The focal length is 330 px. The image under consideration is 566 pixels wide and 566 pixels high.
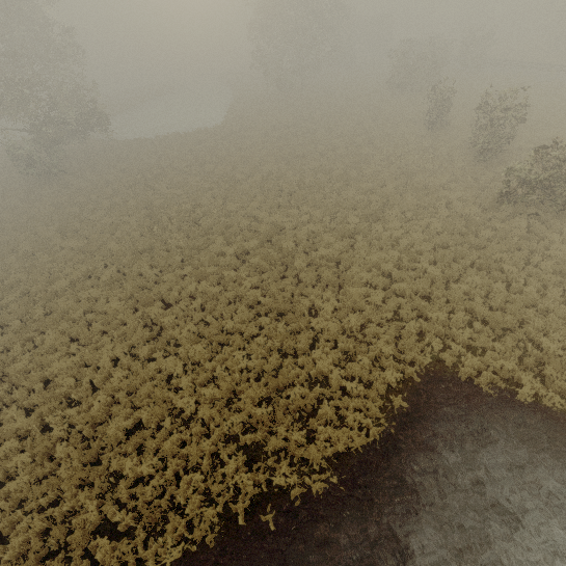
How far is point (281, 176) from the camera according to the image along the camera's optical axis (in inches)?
909

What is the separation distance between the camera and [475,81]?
34324 millimetres

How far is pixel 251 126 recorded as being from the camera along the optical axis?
33.8 m

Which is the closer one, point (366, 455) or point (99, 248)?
point (366, 455)

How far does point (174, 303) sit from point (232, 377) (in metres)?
5.14

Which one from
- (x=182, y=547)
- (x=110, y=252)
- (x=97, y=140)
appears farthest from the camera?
(x=97, y=140)

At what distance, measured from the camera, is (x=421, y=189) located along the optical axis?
18595 millimetres

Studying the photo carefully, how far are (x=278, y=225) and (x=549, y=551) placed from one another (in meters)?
15.1

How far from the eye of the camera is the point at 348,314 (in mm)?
12625

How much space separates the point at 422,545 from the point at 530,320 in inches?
307

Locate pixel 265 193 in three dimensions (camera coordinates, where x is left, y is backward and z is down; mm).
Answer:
(1157, -21252, -5677)

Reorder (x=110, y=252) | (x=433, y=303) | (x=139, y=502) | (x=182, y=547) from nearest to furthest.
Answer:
(x=182, y=547) < (x=139, y=502) < (x=433, y=303) < (x=110, y=252)

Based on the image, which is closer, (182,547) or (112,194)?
(182,547)

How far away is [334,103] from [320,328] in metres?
33.2

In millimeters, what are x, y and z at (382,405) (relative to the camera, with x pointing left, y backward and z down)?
(-2871, -9640, 3552)

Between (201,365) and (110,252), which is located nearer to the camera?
(201,365)

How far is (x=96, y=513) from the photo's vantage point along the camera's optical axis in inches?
312

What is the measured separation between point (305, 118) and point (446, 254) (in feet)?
79.1

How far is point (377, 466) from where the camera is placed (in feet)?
27.6
